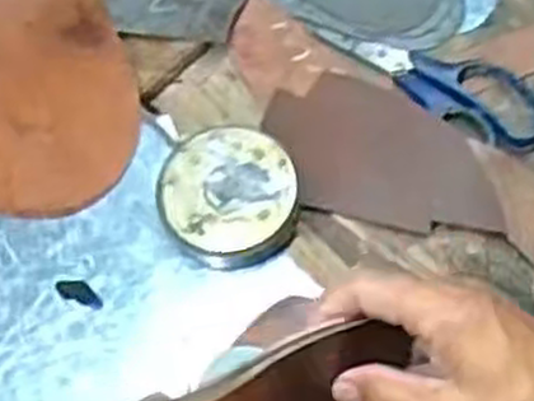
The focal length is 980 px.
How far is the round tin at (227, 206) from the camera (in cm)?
54.5
